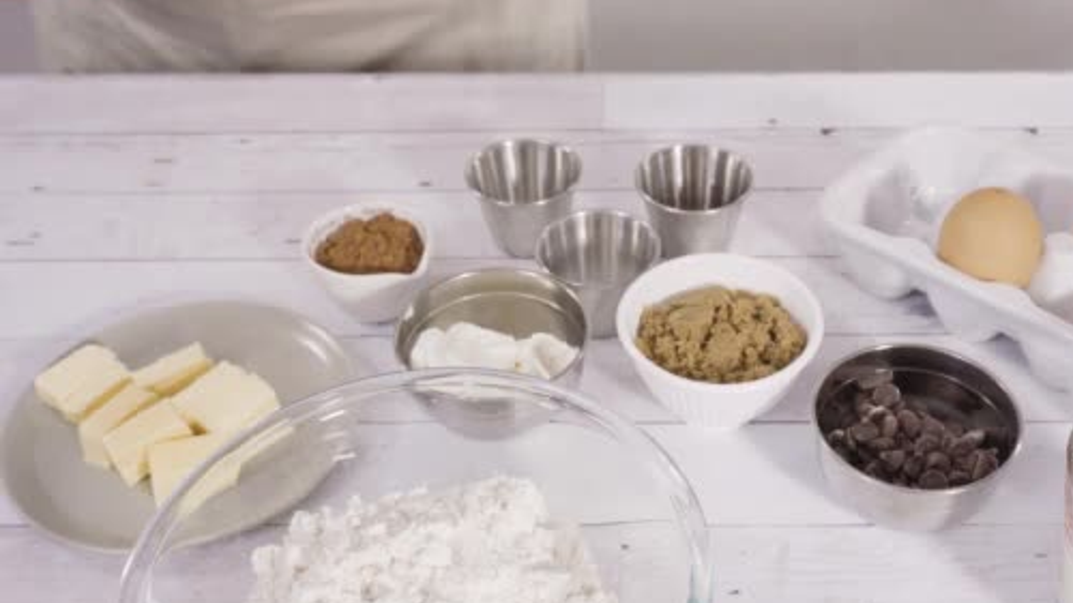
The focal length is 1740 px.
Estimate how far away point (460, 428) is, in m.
0.719
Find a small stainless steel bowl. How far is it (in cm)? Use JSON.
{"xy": [932, 395], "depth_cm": 75.0}
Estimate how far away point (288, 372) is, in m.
0.780
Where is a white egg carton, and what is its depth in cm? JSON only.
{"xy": [966, 305], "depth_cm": 77.5}
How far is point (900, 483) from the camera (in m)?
0.705
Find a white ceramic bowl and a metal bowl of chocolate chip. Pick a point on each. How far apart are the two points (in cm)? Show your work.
White ceramic bowl: pixel (709, 393), depth ≈ 73.3 cm
Metal bowl of chocolate chip: pixel (915, 434), depth ≈ 71.4 cm
Offset in the image plane ≈ 8.6 cm
Depth offset = 73.3 - 71.4 = 1.9 cm
Straight-line distance = √(offset in the image plane² + depth offset²) = √(8.6² + 1.9²) = 8.8 cm
